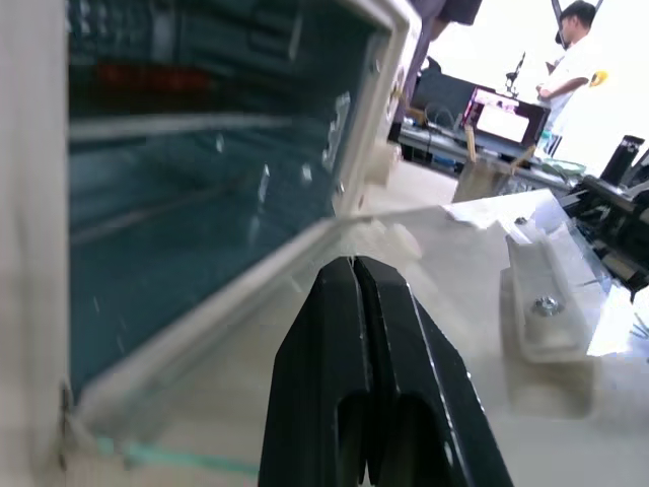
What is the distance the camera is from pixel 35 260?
0.109 meters

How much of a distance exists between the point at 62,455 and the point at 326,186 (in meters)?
0.305

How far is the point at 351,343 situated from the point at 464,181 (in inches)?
24.66

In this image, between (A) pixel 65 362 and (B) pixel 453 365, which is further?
(A) pixel 65 362

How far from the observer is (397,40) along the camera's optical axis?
0.324 meters

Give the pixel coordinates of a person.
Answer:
(573, 52)

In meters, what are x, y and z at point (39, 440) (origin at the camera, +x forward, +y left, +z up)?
(0.138, 0.100, -0.069)

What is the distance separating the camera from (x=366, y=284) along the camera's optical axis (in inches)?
3.09

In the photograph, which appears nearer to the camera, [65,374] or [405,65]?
[65,374]

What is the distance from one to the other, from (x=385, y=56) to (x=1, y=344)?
0.328m

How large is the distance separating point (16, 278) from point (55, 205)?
0.077 feet

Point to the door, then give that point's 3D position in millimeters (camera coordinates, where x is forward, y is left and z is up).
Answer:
(204,336), at (201, 61, -46)

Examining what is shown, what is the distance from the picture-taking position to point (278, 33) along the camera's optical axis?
352 mm

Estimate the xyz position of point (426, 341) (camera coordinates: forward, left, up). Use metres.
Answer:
(0.067, -0.017, -0.016)

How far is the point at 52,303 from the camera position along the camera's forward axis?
0.384 ft

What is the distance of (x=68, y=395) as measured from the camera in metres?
0.138

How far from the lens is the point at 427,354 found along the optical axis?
6.5 centimetres

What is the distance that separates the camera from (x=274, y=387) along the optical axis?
65mm

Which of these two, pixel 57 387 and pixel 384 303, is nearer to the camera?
pixel 384 303
